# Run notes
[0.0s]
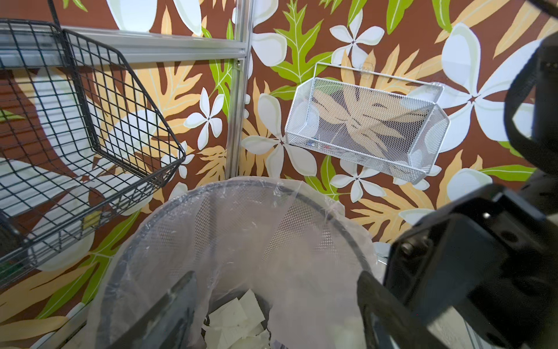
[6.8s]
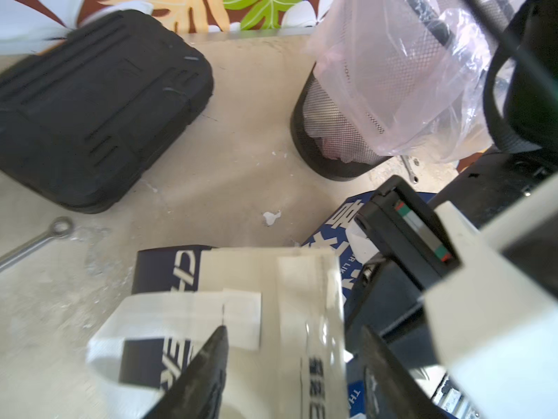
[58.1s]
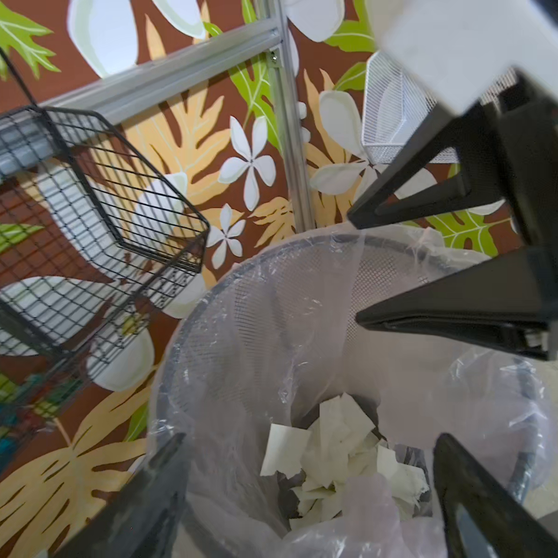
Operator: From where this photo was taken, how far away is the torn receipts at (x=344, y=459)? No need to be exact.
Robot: 37 cm
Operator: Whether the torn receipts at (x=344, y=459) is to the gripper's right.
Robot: yes
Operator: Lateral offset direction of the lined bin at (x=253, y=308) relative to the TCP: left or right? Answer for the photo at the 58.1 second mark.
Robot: left
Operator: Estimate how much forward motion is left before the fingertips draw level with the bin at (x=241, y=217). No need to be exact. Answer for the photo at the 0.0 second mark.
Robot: 16 cm
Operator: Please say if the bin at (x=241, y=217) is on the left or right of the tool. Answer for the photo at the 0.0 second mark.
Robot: left
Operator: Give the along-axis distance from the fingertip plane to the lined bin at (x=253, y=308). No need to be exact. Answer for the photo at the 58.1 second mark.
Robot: 19 cm
